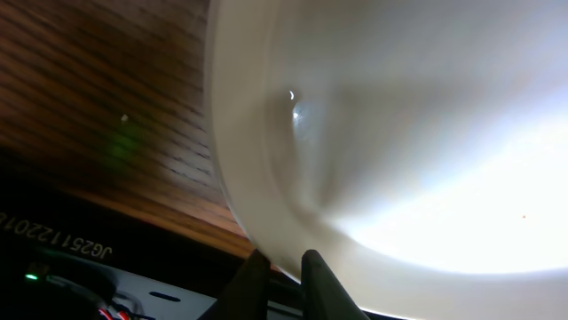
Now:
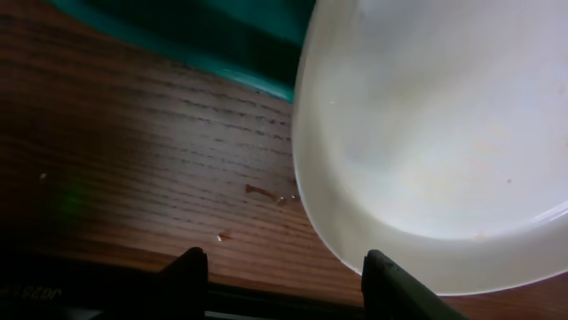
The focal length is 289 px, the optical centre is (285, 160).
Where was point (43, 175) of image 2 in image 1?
[124, 117]
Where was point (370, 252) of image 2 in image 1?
on the gripper
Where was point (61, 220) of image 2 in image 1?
[125, 172]
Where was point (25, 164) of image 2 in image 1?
[107, 99]
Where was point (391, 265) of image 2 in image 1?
on the gripper
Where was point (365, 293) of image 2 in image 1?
on the gripper
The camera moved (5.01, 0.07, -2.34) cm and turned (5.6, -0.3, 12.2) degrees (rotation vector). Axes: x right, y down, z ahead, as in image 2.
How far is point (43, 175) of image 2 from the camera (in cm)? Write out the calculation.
In image 1: (124, 117)
Lens distortion: small
Corrected for the turn = (124, 117) rotated by (-5.6, 0.3, -12.2) degrees = (124, 180)
Disparity in x = 124 - 43 = 81 px
Pixels from centre = 124 - 285 = -161 px
Depth = (focal length * move right - pixels from centre * move ahead) / disparity = (289 * 5.01 - (-161) * (-2.34)) / 81 = (1447.89 - 376.74) / 81 = 1071.15 / 81 = 13.2 cm
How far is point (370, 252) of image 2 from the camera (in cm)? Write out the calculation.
In image 1: it moves with the camera, so can't triangulate
Depth by eye ~ 9.2 cm
